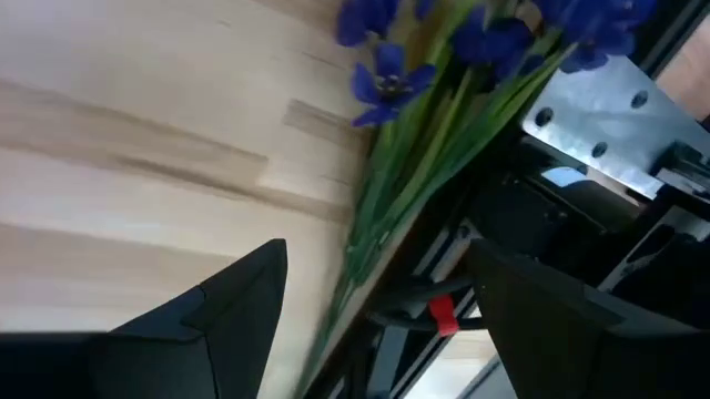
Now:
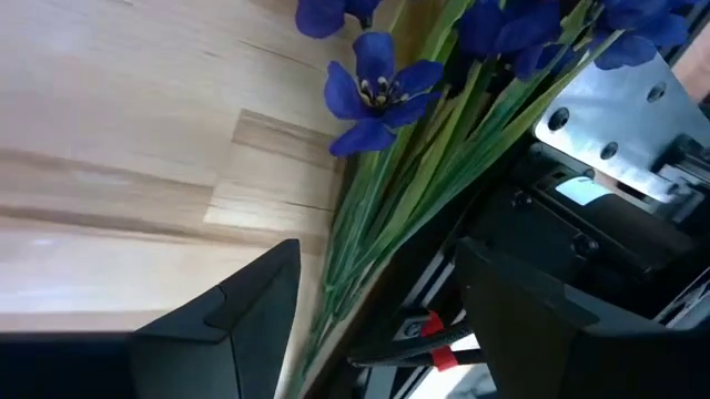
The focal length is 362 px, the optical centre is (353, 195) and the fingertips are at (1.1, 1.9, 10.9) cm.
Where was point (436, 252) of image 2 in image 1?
[441, 225]
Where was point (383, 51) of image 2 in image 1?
[395, 57]
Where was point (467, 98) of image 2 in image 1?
[462, 96]
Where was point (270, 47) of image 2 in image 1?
[311, 52]
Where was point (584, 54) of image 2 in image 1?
[552, 62]
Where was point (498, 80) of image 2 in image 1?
[488, 83]
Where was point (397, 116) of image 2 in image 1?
[404, 105]
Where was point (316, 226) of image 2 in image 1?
[343, 198]
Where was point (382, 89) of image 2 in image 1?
[393, 83]
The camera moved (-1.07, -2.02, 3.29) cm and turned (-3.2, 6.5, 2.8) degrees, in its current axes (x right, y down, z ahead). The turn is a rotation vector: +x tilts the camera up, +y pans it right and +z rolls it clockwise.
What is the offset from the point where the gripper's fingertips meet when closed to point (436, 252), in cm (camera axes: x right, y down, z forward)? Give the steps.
Same point in image 1: (441, 225)
Lens distortion: small
Without the rotation = (441, 225) rotated by (3.2, -6.5, -2.8) degrees = (399, 201)
Shift in y = 201 − 252 = -51 px
Pixels from centre = 201 − 195 = 6 px
Depth = (focal length × move down − pixels from centre × move ahead) ÷ shift = (362 × (-2.02) − 6 × 3.29) ÷ (-51) = (-731.24 − 19.74) ÷ (-51) = -750.98 ÷ (-51) = 14.7 cm
Right of the camera = (x − centre x) × depth ÷ focal length = (436 − 353) × 14.7 ÷ 362 = 3.4 cm
Down from the camera = (y − centre y) × depth ÷ focal length = (252 − 195) × 14.7 ÷ 362 = 2.3 cm
Offset = (right, down, depth) − fingertips = (3.4, 2.3, 14.7) − (1.1, 1.9, 10.9) = (2.3, 0.4, 3.8) cm
Between the fingers? no
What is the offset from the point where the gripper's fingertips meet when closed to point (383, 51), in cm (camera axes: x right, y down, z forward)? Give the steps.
Same point in image 1: (395, 57)
Lens distortion: small
Without the rotation = (395, 57) rotated by (3.2, -6.5, -2.8) degrees = (347, 33)
Shift in x = 347 − 383 = -36 px
Pixels from centre = 347 − 353 = -6 px
Depth = (focal length × move right − pixels from centre × move ahead) ÷ shift = (362 × (-1.07) − (-6) × 3.29) ÷ (-36) = (-387.34 − (-19.74)) ÷ (-36) = -367.6 ÷ (-36) = 10.2 cm
Right of the camera = (x − centre x) × depth ÷ focal length = (383 − 353) × 10.2 ÷ 362 = 0.8 cm
Down from the camera = (y − centre y) × depth ÷ focal length = (51 − 195) × 10.2 ÷ 362 = -4.1 cm
Offset = (right, down, depth) − fingertips = (0.8, -4.1, 10.2) − (1.1, 1.9, 10.9) = (-0.3, -6.0, -0.7) cm
Between the fingers? no
